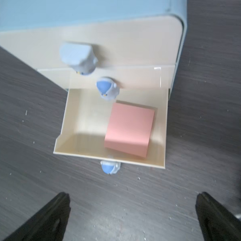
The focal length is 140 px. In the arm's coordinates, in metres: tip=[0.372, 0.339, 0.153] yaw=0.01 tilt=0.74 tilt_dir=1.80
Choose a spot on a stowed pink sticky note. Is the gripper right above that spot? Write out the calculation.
Stowed pink sticky note: pixel (129, 129)
Going straight down, the gripper lands at: (152, 176)
Offset right in the picture ≈ -0.035 m
Offset up in the picture ≈ 0.070 m
Picture right, in the arm's axes = (cos(yaw), sin(yaw)) = (cos(0.01), sin(0.01)) = (1.000, 0.010)
Picture up, in the arm's axes = (-sin(yaw), cos(yaw)) = (-0.010, 1.000)
Move = offset right * picture right + offset up * picture up = -0.035 * (1.000, 0.010) + 0.070 * (-0.010, 1.000) = (-0.036, 0.070) m
Goal = tip + move = (0.372, 0.339) + (-0.036, 0.070) = (0.336, 0.409) m
Length of the move = sqrt((-0.036)^2 + 0.070^2) = 0.079 m
Lined up (within 0.02 m)? 0.079 >= 0.02, so no
